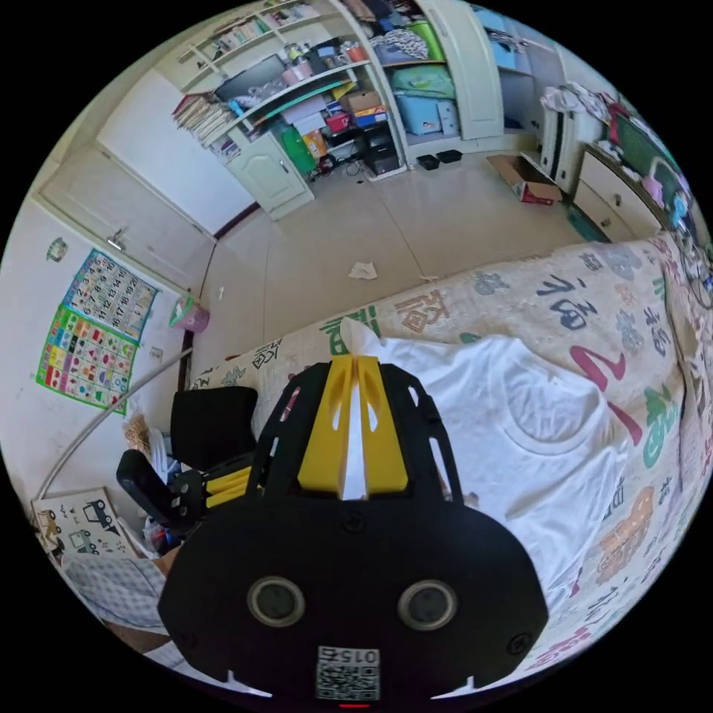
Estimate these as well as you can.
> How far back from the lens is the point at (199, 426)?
roughly 34.0 cm
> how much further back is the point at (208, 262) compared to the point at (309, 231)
roughly 51.9 cm
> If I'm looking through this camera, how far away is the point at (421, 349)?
roughly 27.6 cm
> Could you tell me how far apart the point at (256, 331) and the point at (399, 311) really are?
roughly 99.9 cm
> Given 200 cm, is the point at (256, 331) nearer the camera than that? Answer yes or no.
yes
